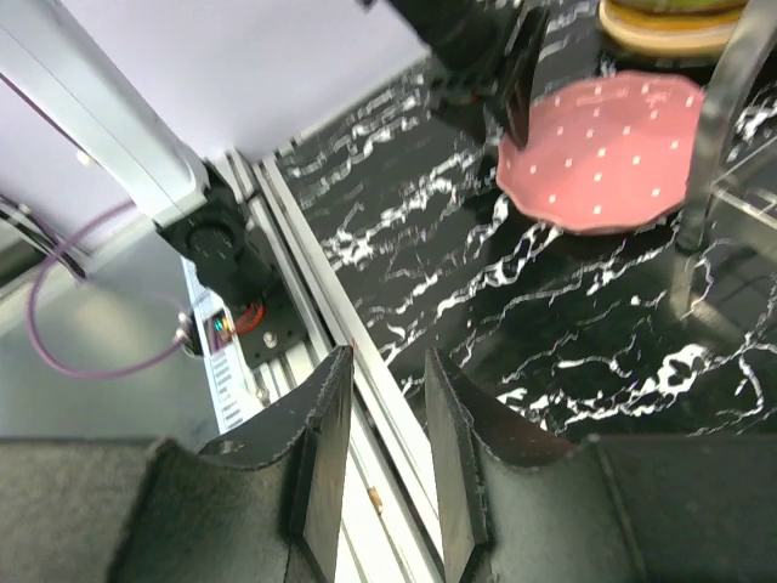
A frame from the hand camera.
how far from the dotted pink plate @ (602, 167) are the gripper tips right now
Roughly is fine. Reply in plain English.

About 38 cm from the dotted pink plate.

